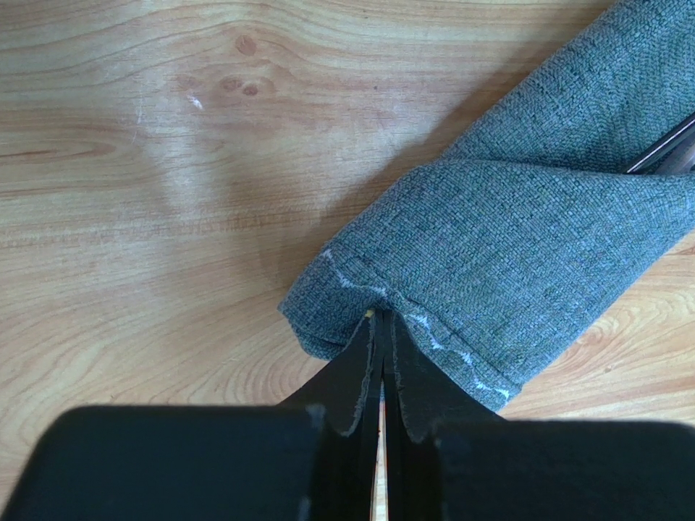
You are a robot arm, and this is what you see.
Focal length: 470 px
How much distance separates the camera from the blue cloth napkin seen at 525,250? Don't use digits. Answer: Fourteen centimetres.
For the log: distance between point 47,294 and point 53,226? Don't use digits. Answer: Two centimetres.
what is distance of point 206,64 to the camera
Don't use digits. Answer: Thirteen centimetres.
